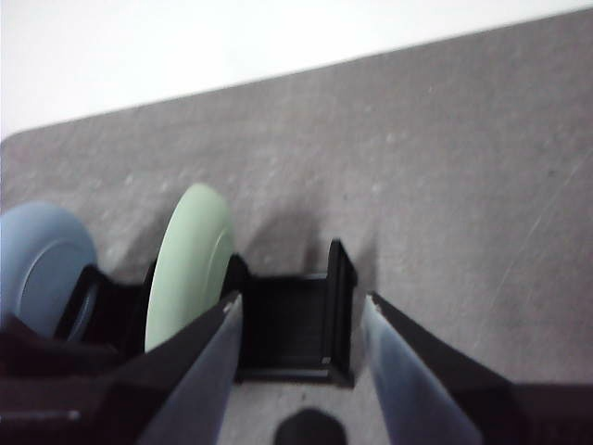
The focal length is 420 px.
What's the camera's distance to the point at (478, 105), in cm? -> 53.3 cm
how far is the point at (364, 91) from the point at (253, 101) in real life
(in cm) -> 19.0 cm
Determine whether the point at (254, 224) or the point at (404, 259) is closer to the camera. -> the point at (404, 259)
